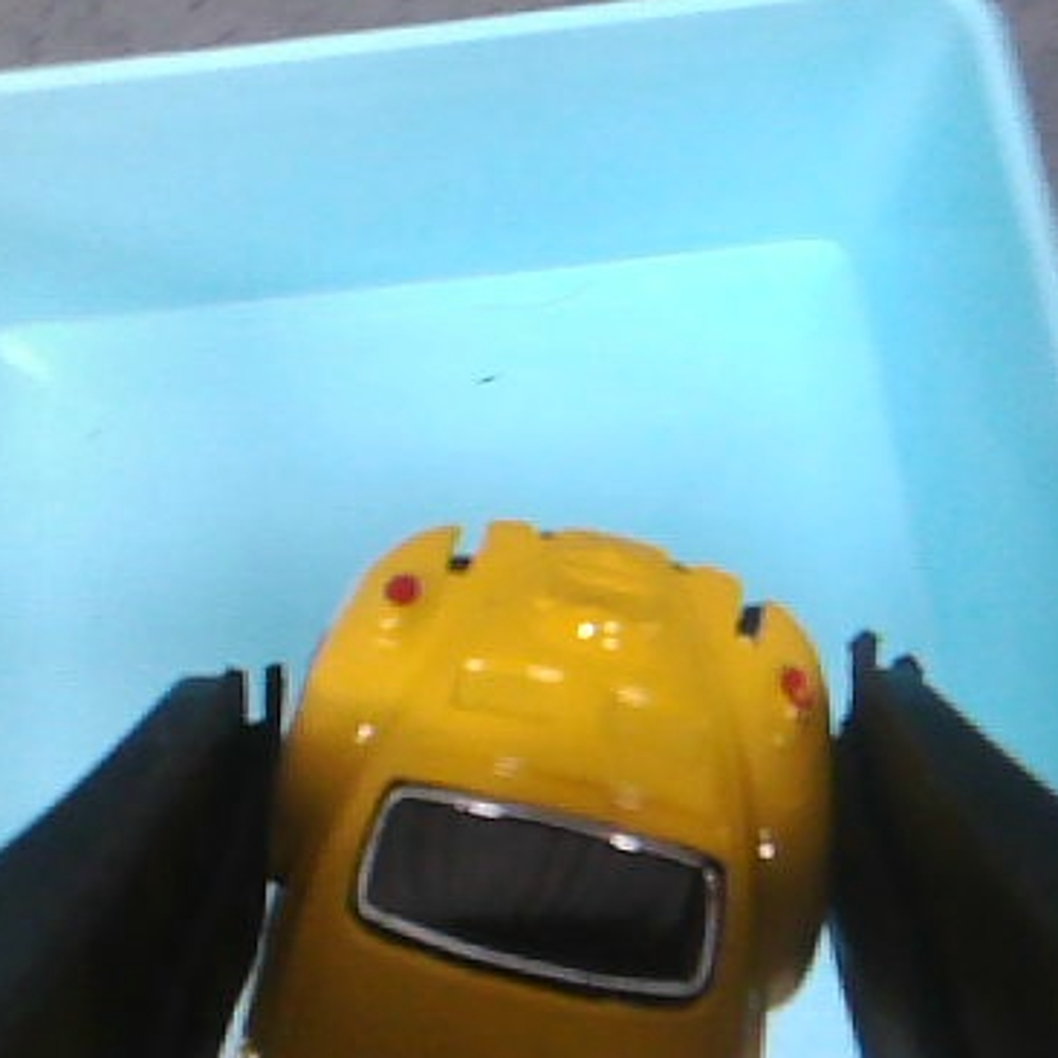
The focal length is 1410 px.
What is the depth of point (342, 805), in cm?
10.3
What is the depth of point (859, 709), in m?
0.113
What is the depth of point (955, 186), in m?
0.272
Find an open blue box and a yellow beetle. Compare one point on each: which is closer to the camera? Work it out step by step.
Open blue box: pixel (368, 160), depth ≈ 29.2 cm
Yellow beetle: pixel (484, 1042), depth ≈ 9.5 cm
Compare the depths: 9.5 < 29.2
Answer: yellow beetle
